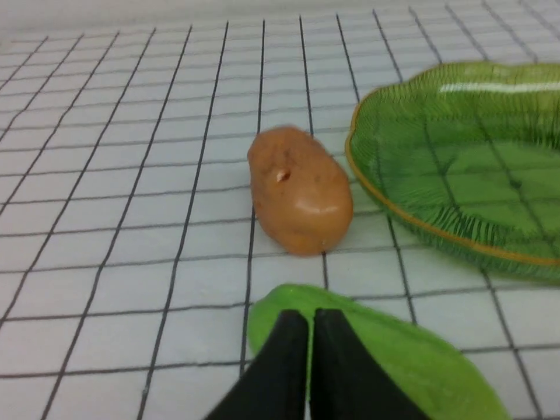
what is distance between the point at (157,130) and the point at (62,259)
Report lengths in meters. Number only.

0.173

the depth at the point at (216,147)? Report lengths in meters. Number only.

0.458

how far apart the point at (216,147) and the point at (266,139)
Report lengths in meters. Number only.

0.124

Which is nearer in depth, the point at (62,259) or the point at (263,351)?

point at (263,351)

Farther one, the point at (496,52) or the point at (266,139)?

point at (496,52)

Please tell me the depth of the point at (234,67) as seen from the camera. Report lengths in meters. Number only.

0.591

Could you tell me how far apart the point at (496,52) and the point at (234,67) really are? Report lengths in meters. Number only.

0.288

